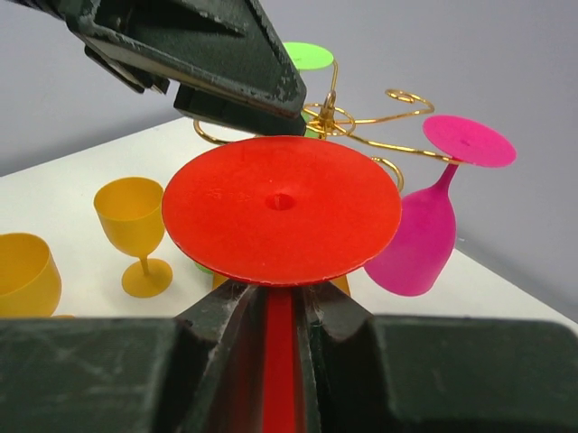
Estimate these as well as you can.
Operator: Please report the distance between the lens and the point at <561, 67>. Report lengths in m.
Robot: 0.480 m
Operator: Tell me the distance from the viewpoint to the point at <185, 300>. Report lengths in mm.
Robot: 527 mm
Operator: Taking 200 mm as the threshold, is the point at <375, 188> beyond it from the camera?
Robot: No
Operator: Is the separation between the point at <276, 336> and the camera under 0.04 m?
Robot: No
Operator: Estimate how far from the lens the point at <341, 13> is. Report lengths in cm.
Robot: 67.1 cm
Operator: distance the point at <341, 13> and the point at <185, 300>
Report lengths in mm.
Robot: 591 mm
